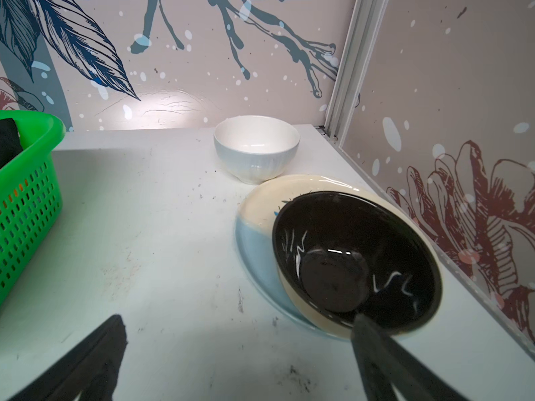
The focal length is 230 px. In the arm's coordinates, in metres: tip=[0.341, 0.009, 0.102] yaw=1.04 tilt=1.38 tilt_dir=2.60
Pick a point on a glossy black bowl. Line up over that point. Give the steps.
Glossy black bowl: pixel (355, 256)
Going straight down, the gripper lands at: (228, 397)
Offset right in the picture ≈ 0.112 m
Offset up in the picture ≈ 0.090 m
Picture right, in the arm's axes = (cos(yaw), sin(yaw)) = (cos(1.04), sin(1.04)) = (0.506, 0.862)
Picture up, in the arm's axes = (-sin(yaw), cos(yaw)) = (-0.862, 0.506)
Move = offset right × picture right + offset up × picture up = 0.112 × (0.506, 0.862) + 0.090 × (-0.862, 0.506) = (-0.021, 0.142) m
Goal = tip + move = (0.341, 0.009) + (-0.021, 0.142) = (0.320, 0.151) m
Length of the move = √((-0.021)² + 0.142²) = 0.144 m
Already lined up (within 0.02 m)? 0.144 ≥ 0.02, so no
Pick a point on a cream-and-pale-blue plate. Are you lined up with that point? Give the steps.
Cream-and-pale-blue plate: pixel (260, 208)
Going straight down, the gripper lands at: (228, 397)
Offset right in the picture ≈ 0.034 m
Offset up in the picture ≈ 0.174 m
Picture right, in the arm's axes = (cos(yaw), sin(yaw)) = (cos(1.04), sin(1.04)) = (0.506, 0.862)
Picture up, in the arm's axes = (-sin(yaw), cos(yaw)) = (-0.862, 0.506)
Move = offset right × picture right + offset up × picture up = 0.034 × (0.506, 0.862) + 0.174 × (-0.862, 0.506) = (-0.133, 0.117) m
Goal = tip + move = (0.341, 0.009) + (-0.133, 0.117) = (0.208, 0.126) m
Length of the move = √((-0.133)² + 0.117²) = 0.177 m
Lined up (within 0.02 m)? 0.177 ≥ 0.02, so no
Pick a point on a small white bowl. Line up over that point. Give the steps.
Small white bowl: pixel (255, 141)
Going straight down, the gripper lands at: (228, 397)
Offset right in the picture ≈ 0.033 m
Offset up in the picture ≈ 0.308 m
Picture right, in the arm's axes = (cos(yaw), sin(yaw)) = (cos(1.04), sin(1.04)) = (0.506, 0.862)
Picture up, in the arm's axes = (-sin(yaw), cos(yaw)) = (-0.862, 0.506)
Move = offset right × picture right + offset up × picture up = 0.033 × (0.506, 0.862) + 0.308 × (-0.862, 0.506) = (-0.249, 0.184) m
Goal = tip + move = (0.341, 0.009) + (-0.249, 0.184) = (0.092, 0.193) m
Length of the move = √((-0.249)² + 0.184²) = 0.310 m
Already lined up (within 0.02 m)? 0.310 ≥ 0.02, so no
